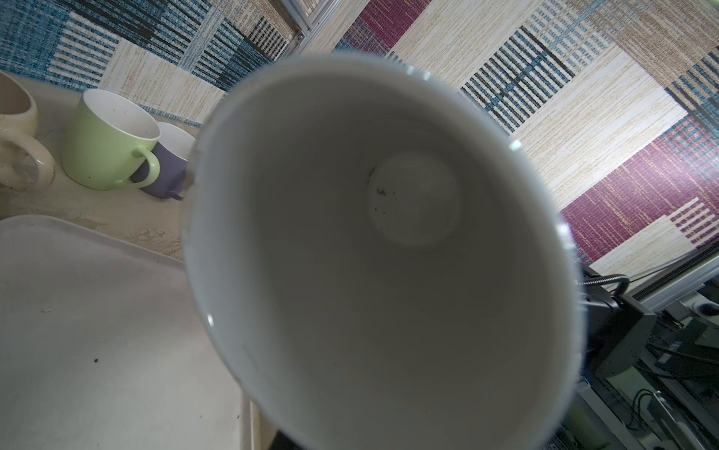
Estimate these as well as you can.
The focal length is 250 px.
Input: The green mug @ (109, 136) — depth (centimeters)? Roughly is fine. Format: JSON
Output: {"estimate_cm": 30}
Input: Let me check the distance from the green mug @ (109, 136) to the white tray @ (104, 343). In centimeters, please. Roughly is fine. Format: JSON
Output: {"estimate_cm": 22}
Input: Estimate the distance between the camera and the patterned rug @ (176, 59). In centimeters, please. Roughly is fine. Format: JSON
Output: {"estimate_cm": 55}
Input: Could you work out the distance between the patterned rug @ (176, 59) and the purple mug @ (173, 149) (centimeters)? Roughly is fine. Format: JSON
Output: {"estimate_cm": 25}
